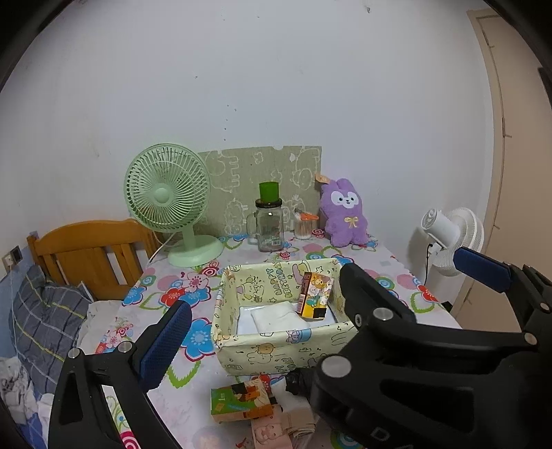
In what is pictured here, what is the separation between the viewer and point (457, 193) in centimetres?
74.8

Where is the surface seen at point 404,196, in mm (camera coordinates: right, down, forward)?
(497, -178, 722)

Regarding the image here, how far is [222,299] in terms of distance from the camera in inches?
10.92

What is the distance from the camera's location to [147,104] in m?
0.475

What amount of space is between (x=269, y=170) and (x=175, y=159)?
0.315 metres

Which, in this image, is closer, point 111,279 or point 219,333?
point 219,333

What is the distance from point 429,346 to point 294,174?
2.127ft

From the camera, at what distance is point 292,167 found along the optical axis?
2.087 ft

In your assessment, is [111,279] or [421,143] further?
[111,279]

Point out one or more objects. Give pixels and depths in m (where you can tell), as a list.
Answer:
- green fan (168, 203): 0.410 m
- glass jar (270, 224)

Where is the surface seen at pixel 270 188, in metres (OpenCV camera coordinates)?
(-0.020, -0.134, 0.528)

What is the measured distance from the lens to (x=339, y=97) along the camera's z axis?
548 millimetres

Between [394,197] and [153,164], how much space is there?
79.1 centimetres

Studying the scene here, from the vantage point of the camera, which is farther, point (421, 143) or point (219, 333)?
point (421, 143)

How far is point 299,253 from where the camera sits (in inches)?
22.56

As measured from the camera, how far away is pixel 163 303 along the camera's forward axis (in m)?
0.396

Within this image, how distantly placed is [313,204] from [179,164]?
17.69 inches

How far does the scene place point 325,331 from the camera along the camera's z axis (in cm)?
22.0
